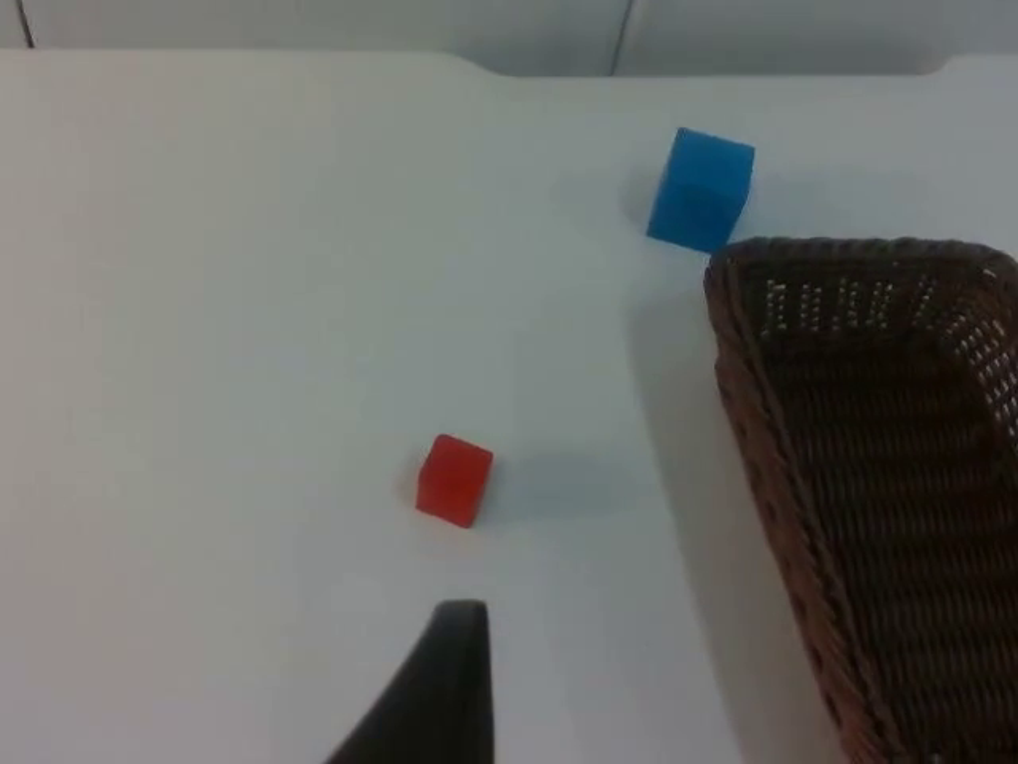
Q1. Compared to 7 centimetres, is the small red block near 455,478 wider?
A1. no

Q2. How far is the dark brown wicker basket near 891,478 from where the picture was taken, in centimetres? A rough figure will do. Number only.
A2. 51

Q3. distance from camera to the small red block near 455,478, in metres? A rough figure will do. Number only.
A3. 0.45

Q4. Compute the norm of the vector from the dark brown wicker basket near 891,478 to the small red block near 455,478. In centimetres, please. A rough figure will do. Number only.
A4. 23

